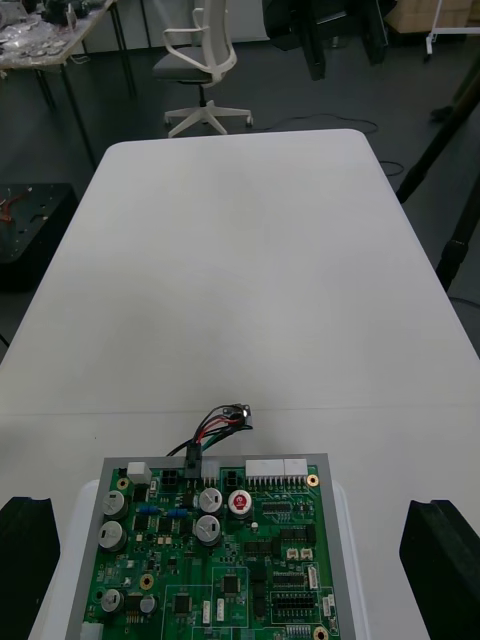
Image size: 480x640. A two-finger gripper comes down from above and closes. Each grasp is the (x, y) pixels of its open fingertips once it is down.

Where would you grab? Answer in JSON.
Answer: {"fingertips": [[236, 481], [246, 533]]}

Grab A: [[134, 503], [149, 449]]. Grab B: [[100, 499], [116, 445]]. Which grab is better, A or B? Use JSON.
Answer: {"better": "A", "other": "misses"}

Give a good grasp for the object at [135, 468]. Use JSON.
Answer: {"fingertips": [[139, 495], [144, 456]]}

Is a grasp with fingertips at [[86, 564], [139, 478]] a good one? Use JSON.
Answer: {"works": false, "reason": "blocked"}

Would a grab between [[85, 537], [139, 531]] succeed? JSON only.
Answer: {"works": true}

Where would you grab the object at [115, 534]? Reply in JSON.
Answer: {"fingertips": [[85, 525], [141, 519]]}

